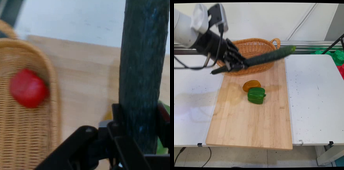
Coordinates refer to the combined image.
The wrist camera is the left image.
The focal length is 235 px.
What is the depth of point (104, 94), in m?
0.463
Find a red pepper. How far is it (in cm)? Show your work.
Pixel: (28, 88)
Opposite edges: (15, 75), (41, 103)
Span in pixels = √((41 - 15)² + (103 - 75)²) = 38 px
Real span ≈ 7.5 cm
Depth = focal length · real span / span in pixels = 235 · 7.5 / 38 = 46.4 cm
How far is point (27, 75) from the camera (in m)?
0.449
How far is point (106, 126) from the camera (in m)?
0.142
